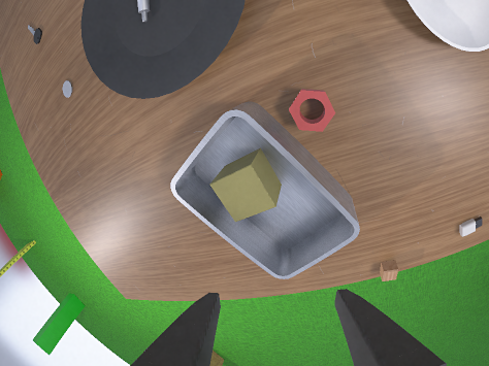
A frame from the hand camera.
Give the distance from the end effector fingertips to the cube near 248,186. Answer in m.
0.089
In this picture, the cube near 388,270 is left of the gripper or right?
right
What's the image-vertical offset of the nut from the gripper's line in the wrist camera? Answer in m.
up: 0.116
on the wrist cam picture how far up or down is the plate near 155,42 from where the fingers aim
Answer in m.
up: 0.199
